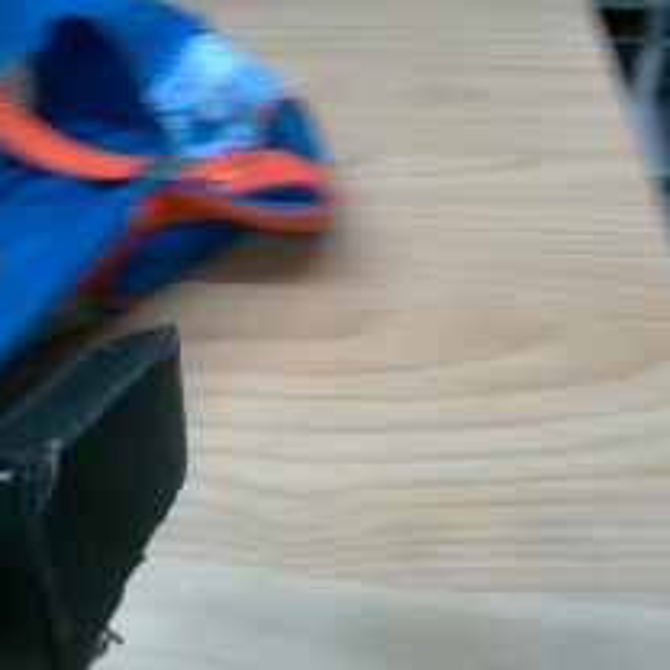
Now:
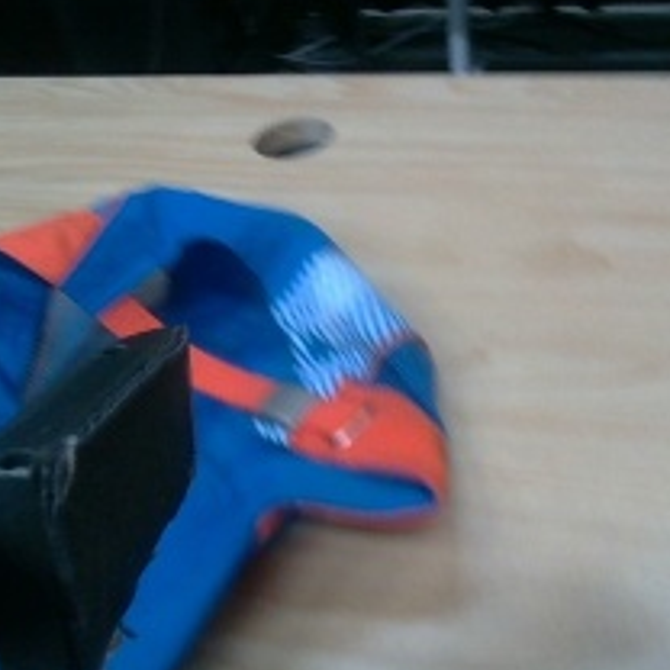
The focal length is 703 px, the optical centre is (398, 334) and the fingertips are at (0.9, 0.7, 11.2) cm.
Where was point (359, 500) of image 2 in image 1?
[243, 204]
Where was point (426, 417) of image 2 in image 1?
[312, 163]
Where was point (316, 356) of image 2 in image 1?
[194, 139]
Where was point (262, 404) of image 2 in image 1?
[132, 173]
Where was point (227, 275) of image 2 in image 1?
[96, 67]
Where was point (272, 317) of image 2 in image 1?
[144, 103]
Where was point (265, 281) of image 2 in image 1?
[137, 71]
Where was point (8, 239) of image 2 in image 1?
out of view
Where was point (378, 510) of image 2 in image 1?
[266, 208]
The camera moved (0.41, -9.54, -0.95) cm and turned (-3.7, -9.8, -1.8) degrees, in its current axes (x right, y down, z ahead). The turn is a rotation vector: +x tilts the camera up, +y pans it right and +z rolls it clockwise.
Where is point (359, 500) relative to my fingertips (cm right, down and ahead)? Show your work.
In image 1: (243, 204)
Lens distortion: small
Without the rotation = (243, 204) rotated by (3.7, 9.8, 1.8) degrees = (369, 157)
Disparity in y = 157 - 500 = -343 px
Pixels from centre = 157 - 334 = -177 px
Depth = (focal length * move down - pixels from centre * move ahead) / disparity = (703 * (-9.54) - (-177) * (-0.95)) / (-343) = (-6706.62 - 168.15) / (-343) = -6874.77 / (-343) = 20.0 cm
Right of the camera = (x - centre x) * depth / focal length = (359 - 398) * 20.0 / 703 = -1.1 cm
Down from the camera = (y - centre y) * depth / focal length = (500 - 334) * 20.0 / 703 = 4.7 cm
Offset = (right, down, depth) - fingertips = (-1.1, 4.7, 20.0) - (0.9, 0.7, 11.2) = (-2.0, 4.0, 8.8) cm
If I closed now, would that point be between the fingertips? no
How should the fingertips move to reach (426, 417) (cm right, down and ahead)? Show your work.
In image 1: (312, 163)
Lens distortion: small
Without the rotation = (312, 163) rotated by (3.7, 9.8, 1.8) degrees = (438, 114)
Disparity in y = 114 - 417 = -303 px
Pixels from centre = 114 - 334 = -220 px
Depth = (focal length * move down - pixels from centre * move ahead) / disparity = (703 * (-9.54) - (-220) * (-0.95)) / (-303) = (-6706.62 - 209) / (-303) = -6915.62 / (-303) = 22.8 cm
Right of the camera = (x - centre x) * depth / focal length = (426 - 398) * 22.8 / 703 = 0.9 cm
Down from the camera = (y - centre y) * depth / focal length = (417 - 334) * 22.8 / 703 = 2.7 cm
Offset = (right, down, depth) - fingertips = (0.9, 2.7, 22.8) - (0.9, 0.7, 11.2) = (0.0, 2.0, 11.6) cm
If I closed now, would that point be between the fingertips? no
